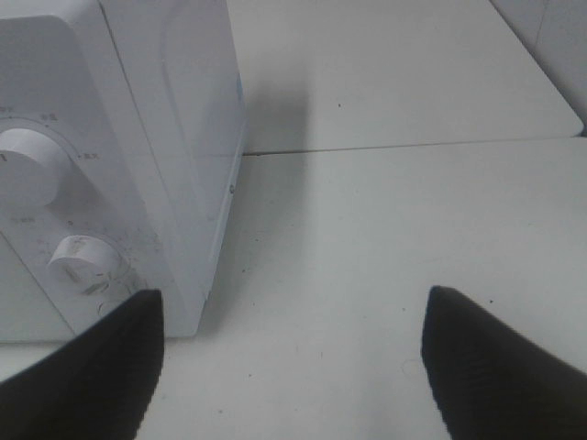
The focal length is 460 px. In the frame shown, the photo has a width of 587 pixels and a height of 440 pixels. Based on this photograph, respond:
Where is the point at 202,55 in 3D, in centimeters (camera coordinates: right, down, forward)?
(-7.4, -11.9, 37.4)

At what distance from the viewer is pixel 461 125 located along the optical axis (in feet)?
1.843

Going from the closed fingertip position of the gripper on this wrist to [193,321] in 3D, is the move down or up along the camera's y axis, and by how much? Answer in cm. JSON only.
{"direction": "down", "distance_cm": 5.7}

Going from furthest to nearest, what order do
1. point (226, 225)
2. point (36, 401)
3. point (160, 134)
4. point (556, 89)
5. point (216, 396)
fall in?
point (556, 89) > point (226, 225) > point (216, 396) > point (160, 134) > point (36, 401)

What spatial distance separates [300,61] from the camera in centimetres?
71.7

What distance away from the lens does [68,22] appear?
19.1cm

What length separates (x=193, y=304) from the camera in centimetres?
34.2

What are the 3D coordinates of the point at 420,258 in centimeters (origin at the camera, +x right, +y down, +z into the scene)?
(11.4, 5.0, 41.0)

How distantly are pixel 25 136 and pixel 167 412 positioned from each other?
208 millimetres

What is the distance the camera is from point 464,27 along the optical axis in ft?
2.556

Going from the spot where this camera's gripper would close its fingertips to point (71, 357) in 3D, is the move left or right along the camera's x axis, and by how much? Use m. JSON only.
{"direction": "left", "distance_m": 0.040}

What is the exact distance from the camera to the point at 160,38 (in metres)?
0.283

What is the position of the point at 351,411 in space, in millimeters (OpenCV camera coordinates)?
(40, 141, 313)

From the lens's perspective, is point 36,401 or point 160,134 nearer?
point 36,401

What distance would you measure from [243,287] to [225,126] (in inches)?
6.29

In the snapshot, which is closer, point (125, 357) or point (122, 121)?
point (125, 357)

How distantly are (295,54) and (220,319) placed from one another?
1.626 ft

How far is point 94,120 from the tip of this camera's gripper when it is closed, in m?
0.154

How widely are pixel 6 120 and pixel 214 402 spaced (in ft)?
0.730

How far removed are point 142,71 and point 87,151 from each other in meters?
0.057

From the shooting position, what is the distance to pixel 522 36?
27.71 inches

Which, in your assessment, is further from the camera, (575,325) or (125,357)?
(575,325)

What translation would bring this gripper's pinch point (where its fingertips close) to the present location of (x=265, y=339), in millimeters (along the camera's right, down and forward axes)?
(-22, 76, 238)

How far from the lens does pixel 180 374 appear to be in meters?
0.342

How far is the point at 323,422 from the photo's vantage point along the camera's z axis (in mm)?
309

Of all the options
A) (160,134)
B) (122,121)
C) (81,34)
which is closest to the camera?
(81,34)

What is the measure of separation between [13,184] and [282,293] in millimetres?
225
